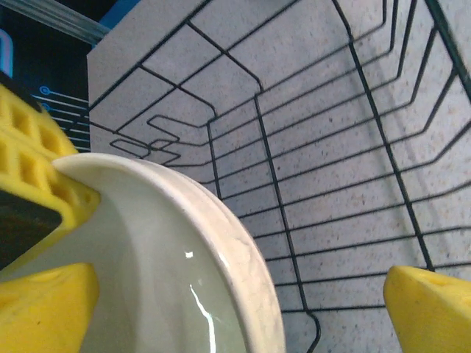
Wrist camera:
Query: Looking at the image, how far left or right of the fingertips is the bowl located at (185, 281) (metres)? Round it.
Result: It comes to 0.02 metres to the left.
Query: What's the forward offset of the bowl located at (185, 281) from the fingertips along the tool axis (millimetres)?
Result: I'd say 21 millimetres.
